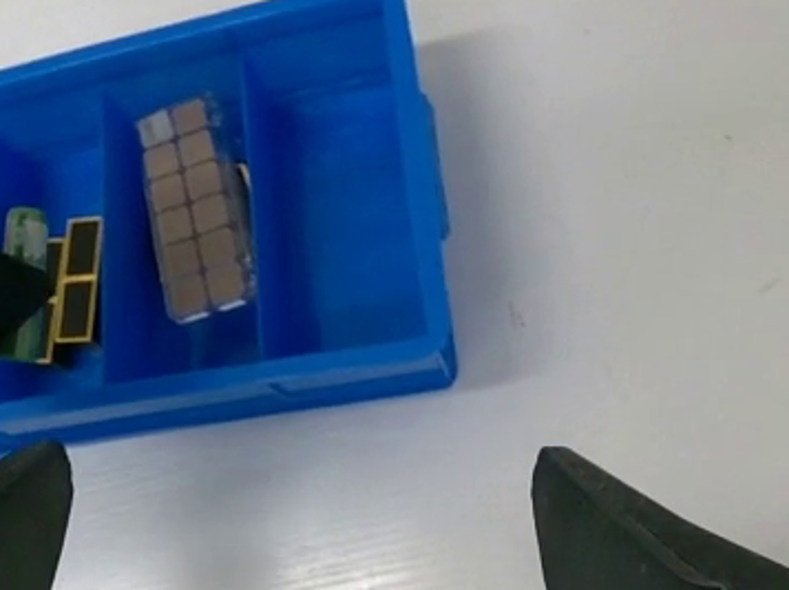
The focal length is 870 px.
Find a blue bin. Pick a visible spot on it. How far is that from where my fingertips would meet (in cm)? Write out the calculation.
Where the fingertips would meet: at (297, 465), depth ≈ 14.9 cm
Blue bin: at (308, 71), depth ≈ 48.0 cm
Ahead = object depth − fingertip depth = 48.0 − 14.9 = 33.1 cm
Right of the fingertips ≈ -0.7 cm
Down from the fingertips ≈ -17.5 cm
Straight-line distance = √(ahead² + right² + down²) = √(33.1² + (-0.7)² + (-17.5)²) = 37.4 cm
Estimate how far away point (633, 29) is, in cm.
47.4
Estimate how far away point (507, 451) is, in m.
0.43
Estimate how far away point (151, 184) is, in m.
0.48
